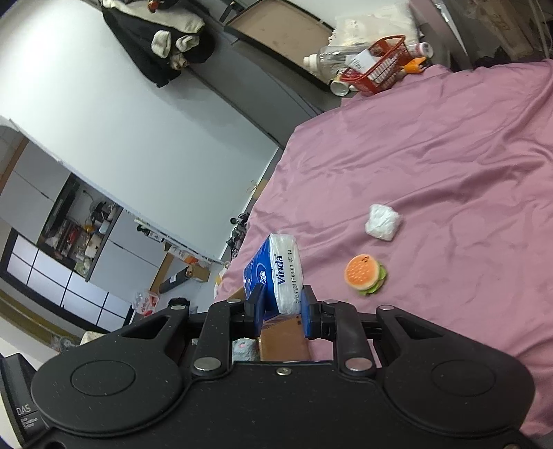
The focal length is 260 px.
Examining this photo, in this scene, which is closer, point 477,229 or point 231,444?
point 231,444

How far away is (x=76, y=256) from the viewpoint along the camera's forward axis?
6.685 feet

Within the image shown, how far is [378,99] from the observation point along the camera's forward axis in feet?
1.613

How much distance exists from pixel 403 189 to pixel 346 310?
308mm

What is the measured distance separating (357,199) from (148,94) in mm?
1368

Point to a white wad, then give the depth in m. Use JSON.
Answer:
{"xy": [382, 223], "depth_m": 0.311}

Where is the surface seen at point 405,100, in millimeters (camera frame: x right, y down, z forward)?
(242, -254, 426)

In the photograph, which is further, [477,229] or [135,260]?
[135,260]

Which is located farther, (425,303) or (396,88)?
(396,88)

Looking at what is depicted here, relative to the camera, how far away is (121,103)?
1082 millimetres

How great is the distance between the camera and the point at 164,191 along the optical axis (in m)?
1.300

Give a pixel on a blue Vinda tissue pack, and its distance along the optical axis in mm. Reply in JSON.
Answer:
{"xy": [273, 275], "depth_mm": 126}

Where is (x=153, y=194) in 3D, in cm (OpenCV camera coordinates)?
(-70.0, -18.5, 126.2)

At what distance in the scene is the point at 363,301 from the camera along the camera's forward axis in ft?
1.013

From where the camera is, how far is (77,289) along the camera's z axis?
2095 millimetres

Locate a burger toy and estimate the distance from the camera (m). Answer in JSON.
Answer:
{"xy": [365, 275], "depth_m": 0.298}

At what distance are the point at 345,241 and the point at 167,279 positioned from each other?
82.15 inches

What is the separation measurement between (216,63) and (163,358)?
1.527m

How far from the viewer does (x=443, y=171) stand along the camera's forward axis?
0.290 meters

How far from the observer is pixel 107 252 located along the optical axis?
198.8 centimetres
